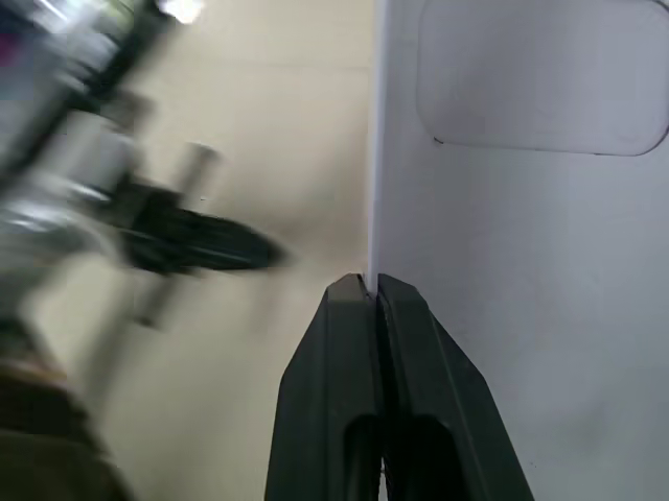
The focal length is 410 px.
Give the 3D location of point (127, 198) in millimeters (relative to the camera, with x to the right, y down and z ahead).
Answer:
(-122, -31, 247)

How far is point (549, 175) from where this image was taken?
5.24 inches

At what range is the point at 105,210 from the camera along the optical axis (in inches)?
9.38

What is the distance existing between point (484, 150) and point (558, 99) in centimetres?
3.5

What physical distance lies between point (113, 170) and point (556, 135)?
22.9 centimetres

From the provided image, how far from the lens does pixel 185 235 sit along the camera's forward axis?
25.9cm

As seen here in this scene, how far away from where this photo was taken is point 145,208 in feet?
0.83

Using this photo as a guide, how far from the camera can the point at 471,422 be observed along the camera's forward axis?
59 mm

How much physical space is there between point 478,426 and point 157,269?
0.823 ft

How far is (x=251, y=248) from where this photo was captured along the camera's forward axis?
0.27m

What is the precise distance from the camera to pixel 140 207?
252mm

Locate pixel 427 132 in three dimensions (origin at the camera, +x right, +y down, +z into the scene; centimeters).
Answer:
(3.1, -3.7, 13.0)

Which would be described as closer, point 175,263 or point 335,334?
point 335,334

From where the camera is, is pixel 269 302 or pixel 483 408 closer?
pixel 483 408

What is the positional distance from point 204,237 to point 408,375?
8.68 inches

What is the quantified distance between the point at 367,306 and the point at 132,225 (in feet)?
0.69

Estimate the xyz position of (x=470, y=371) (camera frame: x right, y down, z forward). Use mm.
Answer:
(23, 19, 66)

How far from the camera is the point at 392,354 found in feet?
0.22

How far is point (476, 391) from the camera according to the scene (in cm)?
6.3

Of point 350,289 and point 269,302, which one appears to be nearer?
point 350,289
